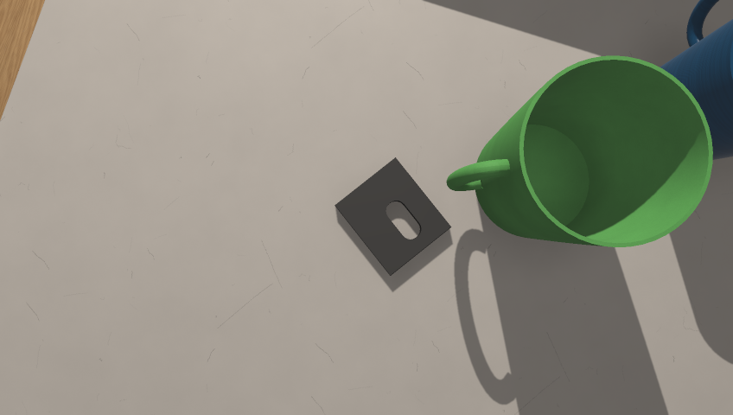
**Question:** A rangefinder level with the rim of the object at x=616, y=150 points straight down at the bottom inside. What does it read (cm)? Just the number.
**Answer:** 12.7

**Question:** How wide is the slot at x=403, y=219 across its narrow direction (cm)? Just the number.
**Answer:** 1.6

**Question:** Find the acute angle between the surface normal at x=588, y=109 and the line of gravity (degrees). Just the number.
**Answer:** 88

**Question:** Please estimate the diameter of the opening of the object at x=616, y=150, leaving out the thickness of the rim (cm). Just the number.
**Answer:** 9.5

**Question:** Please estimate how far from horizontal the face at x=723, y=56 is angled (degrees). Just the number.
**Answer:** 88

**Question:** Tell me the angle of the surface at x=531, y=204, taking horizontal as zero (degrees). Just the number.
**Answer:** 89

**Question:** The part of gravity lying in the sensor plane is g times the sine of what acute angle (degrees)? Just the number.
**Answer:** 4

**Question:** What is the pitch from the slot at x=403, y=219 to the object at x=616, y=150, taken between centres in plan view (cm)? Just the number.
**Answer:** 10.5

